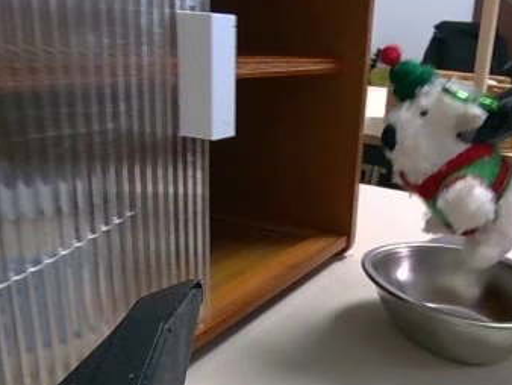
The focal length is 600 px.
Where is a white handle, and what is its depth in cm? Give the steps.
Position in the image: (208, 76)
Opposite edges: (206, 12), (206, 140)
Apparent size = 140 - 12 = 128 px
Real size ≈ 5.6 cm
Depth = focal length · real size / apparent size = 600 · 5.6 / 128 = 26.2 cm
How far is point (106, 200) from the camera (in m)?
0.257
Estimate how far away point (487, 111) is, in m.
0.357
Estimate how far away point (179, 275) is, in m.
0.320
